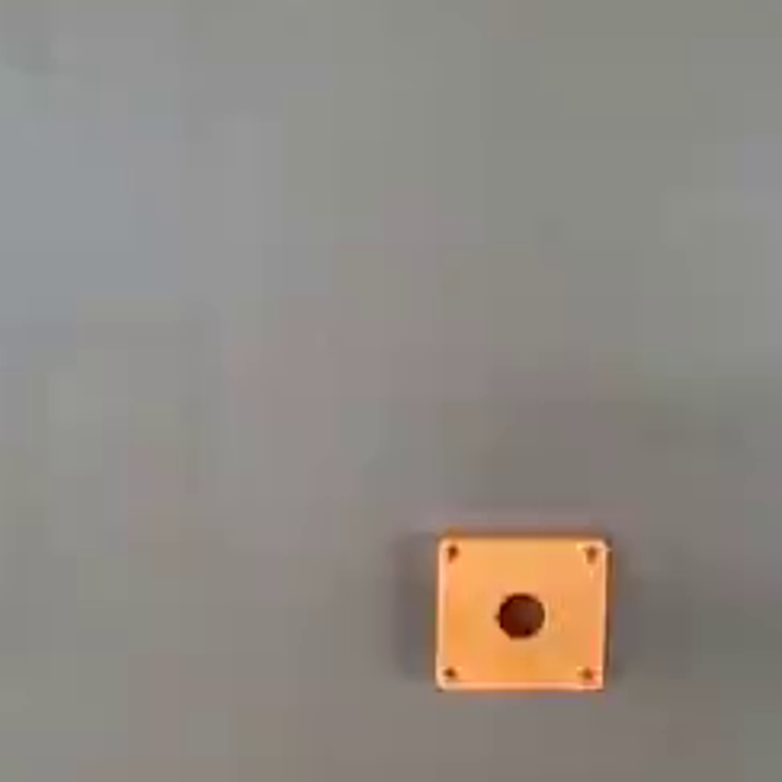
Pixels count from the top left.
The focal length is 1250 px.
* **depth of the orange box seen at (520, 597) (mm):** 582
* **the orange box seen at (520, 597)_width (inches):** 3.1
